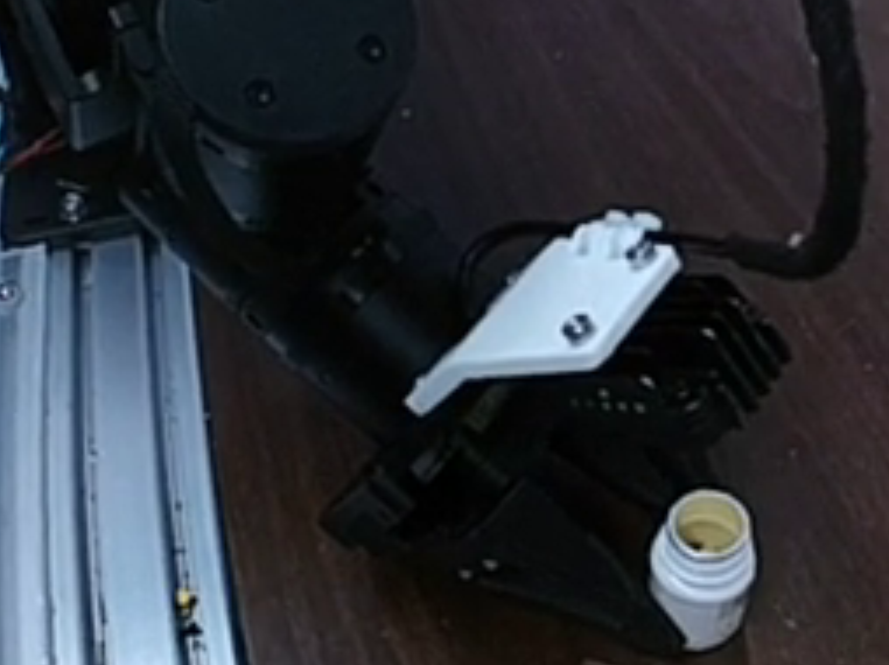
Input: If you covered the left half of this photo with your hand, would most of the small white bottle at (705, 551) still be visible?
Options: yes | no
Output: yes
Input: After a horizontal flip of this frame, like a selfie preview, where would the small white bottle at (705, 551) appear: left or right?
Options: left | right
Output: left
